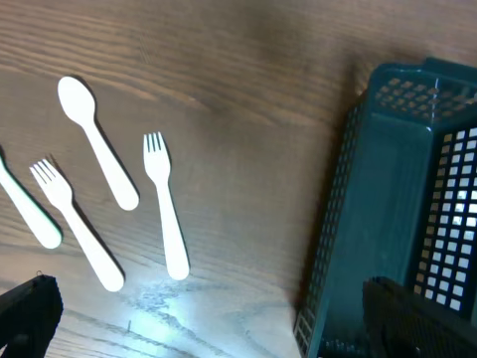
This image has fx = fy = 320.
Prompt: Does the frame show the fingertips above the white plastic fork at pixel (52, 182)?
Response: no

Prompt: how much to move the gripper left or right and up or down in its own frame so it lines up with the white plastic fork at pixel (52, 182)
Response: 16.9 centimetres to the left and 8.6 centimetres down

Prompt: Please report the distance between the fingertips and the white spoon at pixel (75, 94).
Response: 32.3 centimetres

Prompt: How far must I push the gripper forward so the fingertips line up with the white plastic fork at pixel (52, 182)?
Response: 24.4 centimetres

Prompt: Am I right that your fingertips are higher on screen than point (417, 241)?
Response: no

